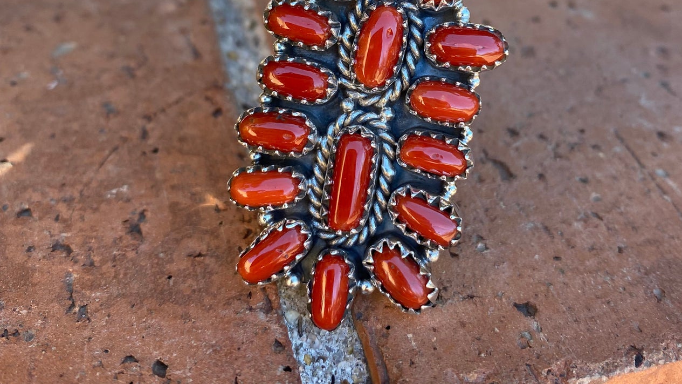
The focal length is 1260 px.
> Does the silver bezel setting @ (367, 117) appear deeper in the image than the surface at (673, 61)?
No.
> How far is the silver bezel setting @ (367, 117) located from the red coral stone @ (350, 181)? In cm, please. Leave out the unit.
0.9
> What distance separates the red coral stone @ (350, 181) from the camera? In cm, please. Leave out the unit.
14.7
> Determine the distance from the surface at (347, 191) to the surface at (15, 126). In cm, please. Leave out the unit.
4.5
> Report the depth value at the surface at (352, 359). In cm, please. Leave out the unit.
14.3
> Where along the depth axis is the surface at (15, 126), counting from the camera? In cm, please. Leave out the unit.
16.0
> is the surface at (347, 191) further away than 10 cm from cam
Yes.
